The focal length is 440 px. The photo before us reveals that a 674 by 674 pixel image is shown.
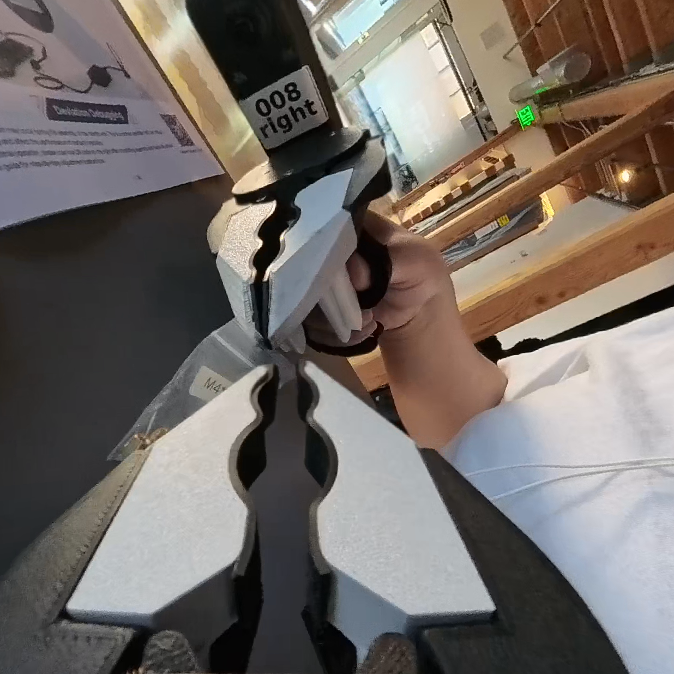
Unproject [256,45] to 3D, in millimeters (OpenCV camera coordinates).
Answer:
(-41, -132, 227)

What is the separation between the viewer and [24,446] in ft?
0.358

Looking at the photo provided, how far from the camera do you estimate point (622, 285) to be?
4.623 metres

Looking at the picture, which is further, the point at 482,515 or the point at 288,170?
the point at 288,170

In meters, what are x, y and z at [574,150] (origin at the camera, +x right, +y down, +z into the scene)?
(1.857, -1.425, 4.063)

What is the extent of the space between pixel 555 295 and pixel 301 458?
2148 mm

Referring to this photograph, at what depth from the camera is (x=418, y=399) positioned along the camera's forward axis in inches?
13.74

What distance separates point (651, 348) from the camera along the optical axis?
0.975 ft

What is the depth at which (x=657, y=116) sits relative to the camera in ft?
12.712

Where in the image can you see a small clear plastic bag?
(203,386)

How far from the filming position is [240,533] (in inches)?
2.77

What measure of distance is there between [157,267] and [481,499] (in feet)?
0.571

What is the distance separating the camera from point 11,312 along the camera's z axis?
0.127 m

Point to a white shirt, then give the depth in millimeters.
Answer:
(617, 505), 201 millimeters

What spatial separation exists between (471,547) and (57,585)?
0.067 metres

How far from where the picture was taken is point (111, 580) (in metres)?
0.060

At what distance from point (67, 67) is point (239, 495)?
23.1cm
